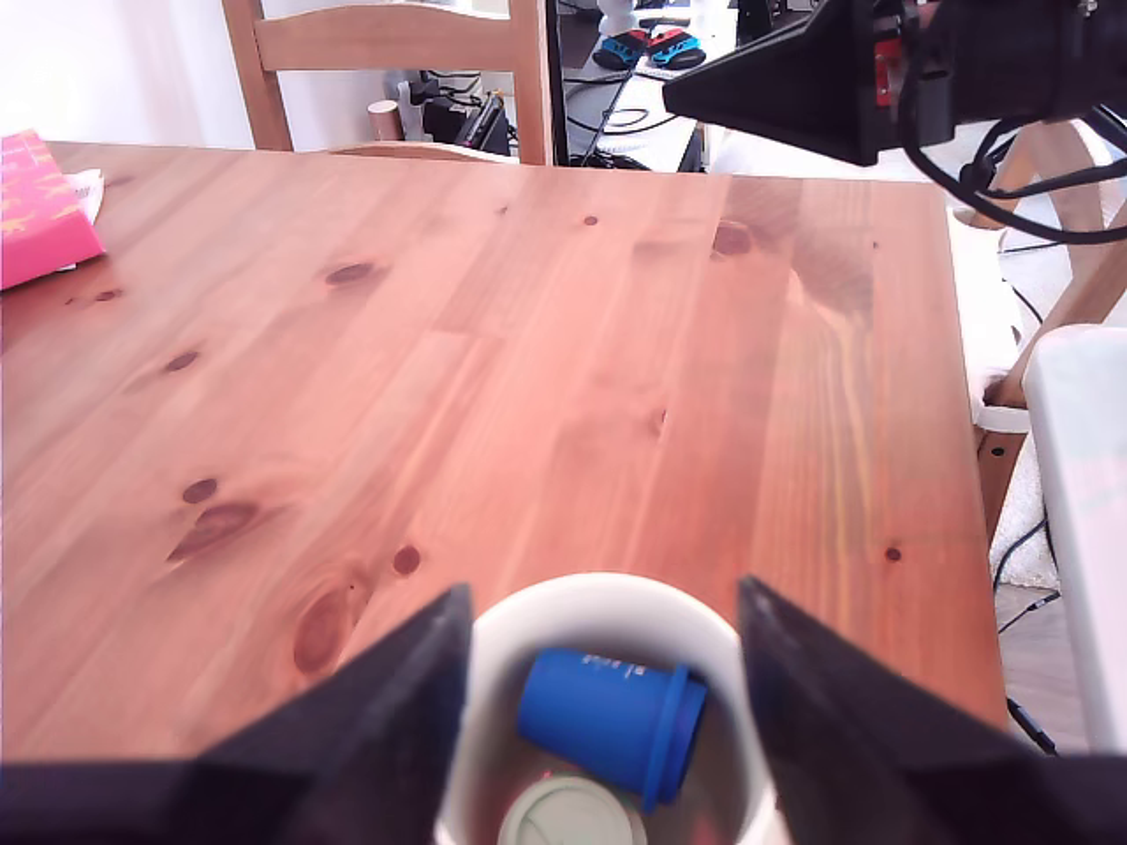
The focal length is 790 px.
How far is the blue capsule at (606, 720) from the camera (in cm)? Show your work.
Physical size ≈ 4.4 cm
Edges: (522, 696), (693, 746)
Apparent size = sqrt((693 - 522)^2 + (746 - 696)^2) = 178 px
Depth = focal length * physical size / apparent size = 790 * 4.4 / 178 = 19.5 cm
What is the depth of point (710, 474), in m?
0.341
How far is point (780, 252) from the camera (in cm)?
46.2
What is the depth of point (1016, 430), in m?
0.756
